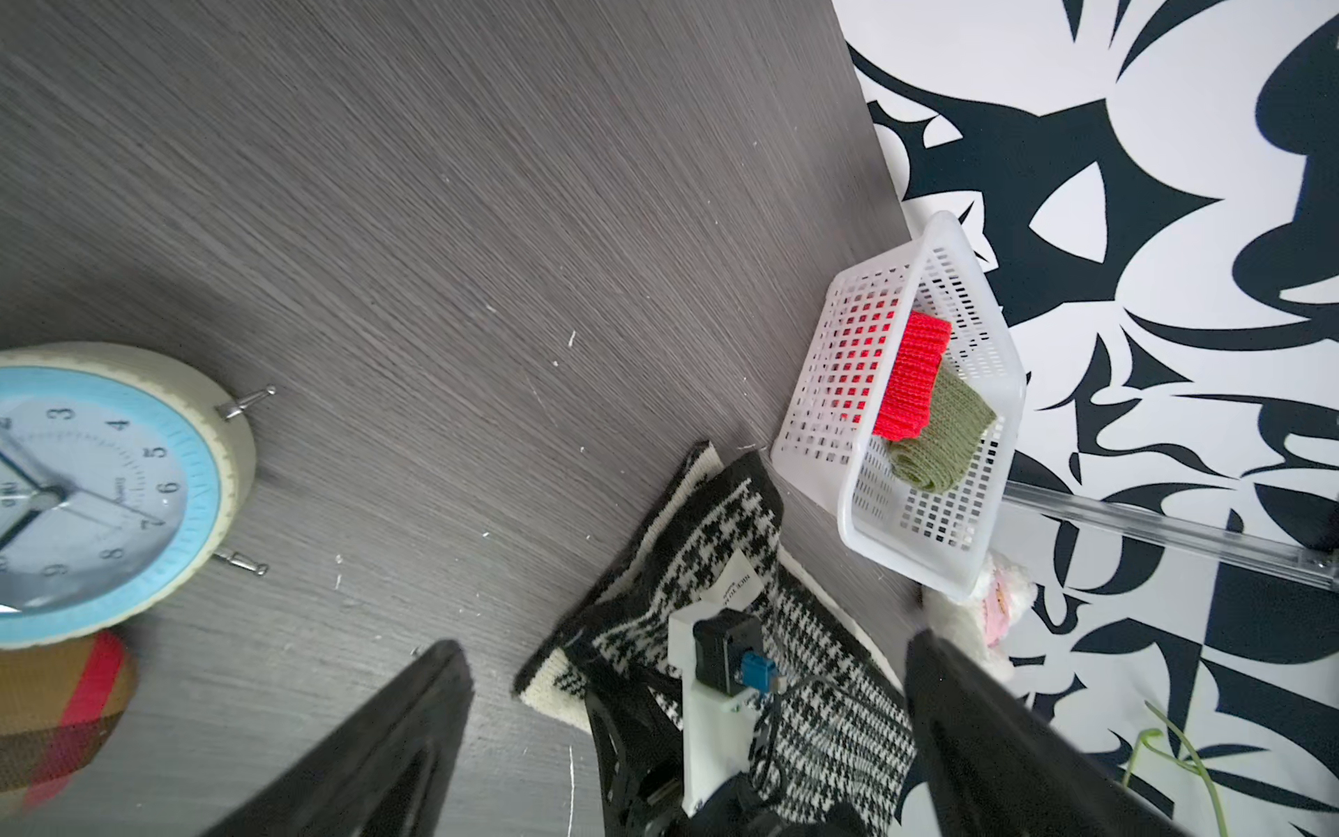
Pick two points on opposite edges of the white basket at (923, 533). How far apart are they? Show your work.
Physical size ≈ 26.2 cm
Edges: (860, 553), (971, 247)
Size in the image = sqrt((971 - 860)^2 + (553 - 247)^2) = 326 px
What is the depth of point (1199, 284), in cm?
47.4
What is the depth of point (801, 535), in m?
0.482
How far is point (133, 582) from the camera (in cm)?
15.4
